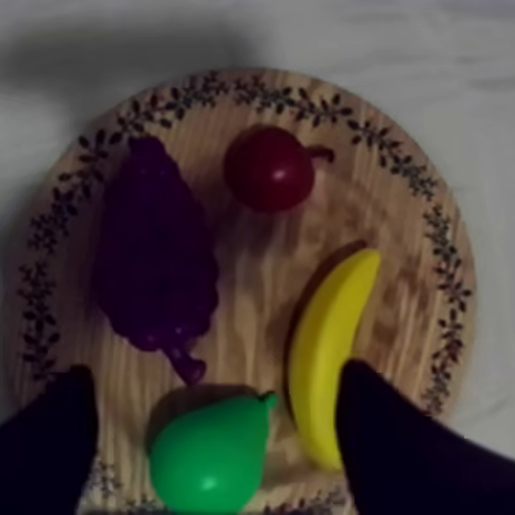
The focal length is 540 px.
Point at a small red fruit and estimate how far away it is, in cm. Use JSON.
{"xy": [267, 169], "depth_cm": 28.2}
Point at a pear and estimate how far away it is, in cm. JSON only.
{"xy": [208, 459], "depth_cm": 26.4}
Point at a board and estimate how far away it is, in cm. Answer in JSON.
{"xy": [263, 289], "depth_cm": 32.1}
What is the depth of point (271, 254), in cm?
32.2
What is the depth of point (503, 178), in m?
0.36
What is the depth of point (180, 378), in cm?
30.5
